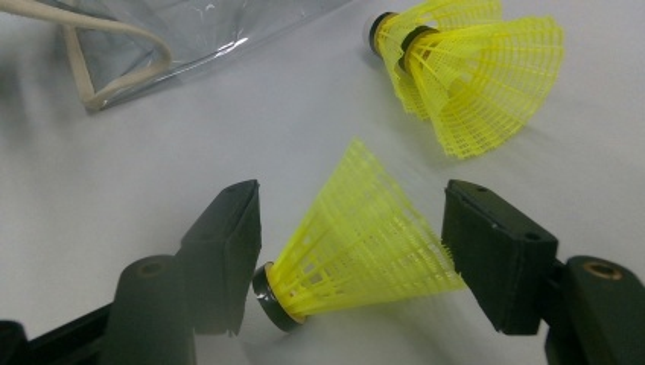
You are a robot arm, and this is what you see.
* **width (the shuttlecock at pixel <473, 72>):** 7.6 centimetres
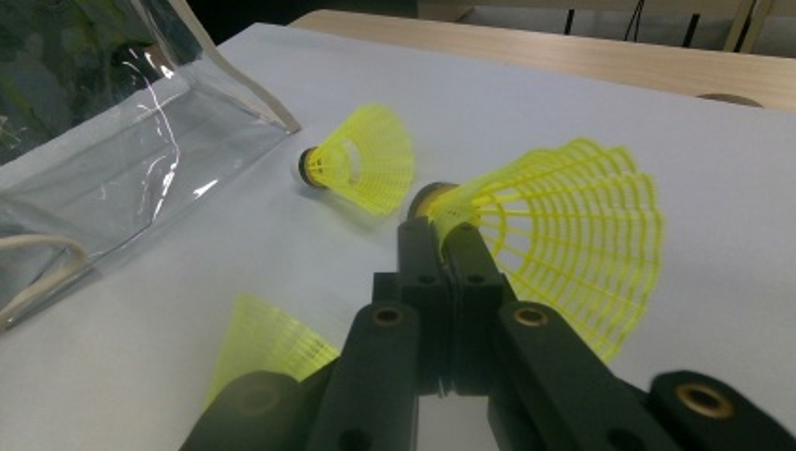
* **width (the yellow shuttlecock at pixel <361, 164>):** 5.7 centimetres
